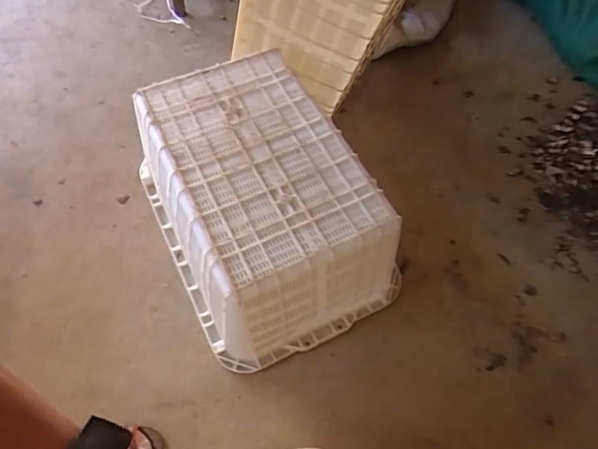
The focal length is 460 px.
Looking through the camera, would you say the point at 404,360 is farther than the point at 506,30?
No

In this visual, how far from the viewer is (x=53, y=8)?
1.450 meters

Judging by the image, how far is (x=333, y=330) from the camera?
38.78 inches

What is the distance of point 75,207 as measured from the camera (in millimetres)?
1115

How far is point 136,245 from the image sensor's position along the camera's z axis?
106.9cm

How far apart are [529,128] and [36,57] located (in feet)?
4.756

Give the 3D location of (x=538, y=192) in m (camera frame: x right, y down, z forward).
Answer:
(0.617, -0.083, 1.176)

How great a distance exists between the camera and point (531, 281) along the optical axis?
1.056 m

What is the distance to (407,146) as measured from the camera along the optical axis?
125.5 cm

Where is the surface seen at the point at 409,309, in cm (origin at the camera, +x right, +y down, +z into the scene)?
(24.6, 19.0, 101.9)

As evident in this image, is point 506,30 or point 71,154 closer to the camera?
point 71,154

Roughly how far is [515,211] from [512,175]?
0.372ft

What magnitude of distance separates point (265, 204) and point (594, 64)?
1.095 meters

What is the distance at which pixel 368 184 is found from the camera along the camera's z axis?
2.769 feet

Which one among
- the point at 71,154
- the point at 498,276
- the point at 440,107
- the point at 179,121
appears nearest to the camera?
the point at 179,121

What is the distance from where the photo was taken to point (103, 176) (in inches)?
45.45

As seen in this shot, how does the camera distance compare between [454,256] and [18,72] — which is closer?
[454,256]

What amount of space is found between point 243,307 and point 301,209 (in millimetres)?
202

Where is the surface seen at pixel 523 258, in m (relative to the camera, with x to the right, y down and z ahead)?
(0.533, 0.080, 1.086)

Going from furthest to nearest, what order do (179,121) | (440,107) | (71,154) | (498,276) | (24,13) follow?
(24,13) → (440,107) → (71,154) → (498,276) → (179,121)

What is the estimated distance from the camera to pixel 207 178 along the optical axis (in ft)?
2.783

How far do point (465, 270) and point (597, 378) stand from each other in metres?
0.352

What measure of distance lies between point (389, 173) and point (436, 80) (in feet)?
1.190
